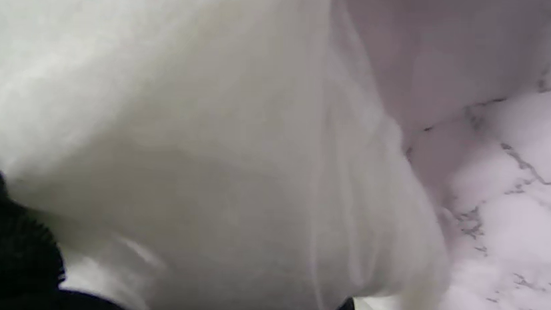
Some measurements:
Q1. What distance is the surface at (494,161) from the camera at? Reply in plain English.
A1. Approximately 0.141m.

Q2. Along the viewing direction, how far away is the surface at (454,231)? Reply in plain English.
A2. I'd say 0.168m.

Q3. I'd like the distance from the camera to the surface at (503,3). Reply in plain English.
A3. Roughly 0.106m.

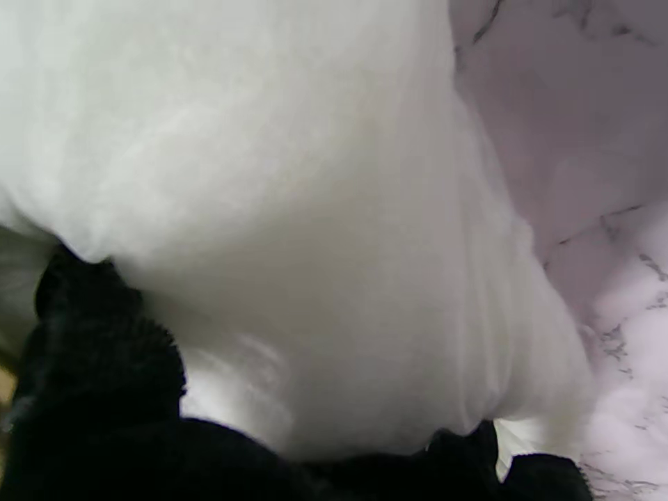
Q4. What distance is the surface at (547,106) from the camera at? Reply in plain English.
A4. Approximately 0.104m.

Q5. Along the viewing direction, how far away is the surface at (509,175)? Reply in plain English.
A5. I'd say 0.119m.

Q6. I'd like the distance from the camera to the surface at (582,42). Reply in plain English.
A6. Roughly 0.093m.

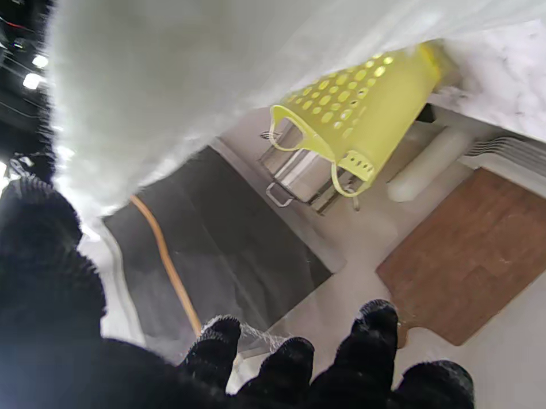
Q7. What distance is the surface at (149,300) from the camera at? Reply in plain English.
A7. Approximately 0.830m.

Q8. Along the viewing direction, how far away is the surface at (310,92)? Reply in plain English.
A8. I'd say 0.458m.

Q9. I'd like the distance from the camera to the surface at (535,387). Reply in plain English.
A9. Roughly 0.401m.

